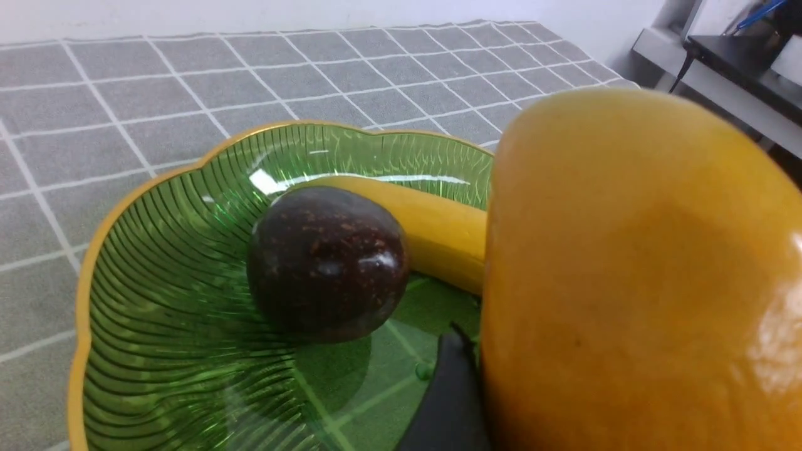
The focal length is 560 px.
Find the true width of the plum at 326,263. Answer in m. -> Approximately 0.060 metres.
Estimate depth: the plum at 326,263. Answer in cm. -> Approximately 19.4 centimetres.
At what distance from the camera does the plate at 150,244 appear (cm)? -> Approximately 20.3 centimetres.
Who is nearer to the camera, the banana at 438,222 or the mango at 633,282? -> The mango.
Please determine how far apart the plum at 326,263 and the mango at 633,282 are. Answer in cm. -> Approximately 13.3 centimetres.
